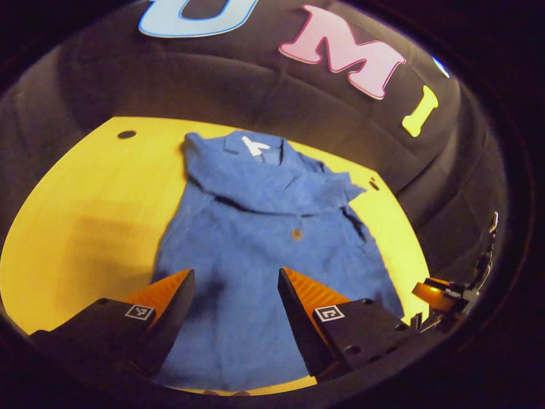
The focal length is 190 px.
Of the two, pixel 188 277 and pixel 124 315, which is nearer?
pixel 124 315

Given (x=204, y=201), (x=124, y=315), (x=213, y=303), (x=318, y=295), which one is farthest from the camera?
(x=204, y=201)

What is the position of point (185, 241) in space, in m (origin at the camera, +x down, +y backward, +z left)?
(0.053, -0.201, 0.106)

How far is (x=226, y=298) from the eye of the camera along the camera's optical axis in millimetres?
173

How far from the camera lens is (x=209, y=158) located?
0.285m

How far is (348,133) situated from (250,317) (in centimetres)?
60.6

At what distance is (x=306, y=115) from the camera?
48.8 centimetres

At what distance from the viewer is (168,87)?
1.083 feet

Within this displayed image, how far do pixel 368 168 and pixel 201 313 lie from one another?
0.739m

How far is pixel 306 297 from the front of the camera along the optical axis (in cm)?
9.6

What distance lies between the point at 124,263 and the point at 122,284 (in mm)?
31

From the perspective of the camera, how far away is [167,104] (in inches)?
14.85

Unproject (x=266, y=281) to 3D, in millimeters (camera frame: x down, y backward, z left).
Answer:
(108, -207, 4)

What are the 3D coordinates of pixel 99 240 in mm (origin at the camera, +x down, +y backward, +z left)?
(52, -150, 219)

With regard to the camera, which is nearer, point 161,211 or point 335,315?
point 335,315

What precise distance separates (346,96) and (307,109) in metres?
0.135

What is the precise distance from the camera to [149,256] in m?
0.172

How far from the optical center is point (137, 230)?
0.186 meters

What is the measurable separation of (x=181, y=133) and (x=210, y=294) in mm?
416

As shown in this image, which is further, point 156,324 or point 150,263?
point 150,263

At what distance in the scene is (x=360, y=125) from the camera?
18.97 inches

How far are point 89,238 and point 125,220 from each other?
6.5cm

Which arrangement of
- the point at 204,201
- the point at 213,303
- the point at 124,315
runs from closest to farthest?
the point at 124,315 → the point at 213,303 → the point at 204,201
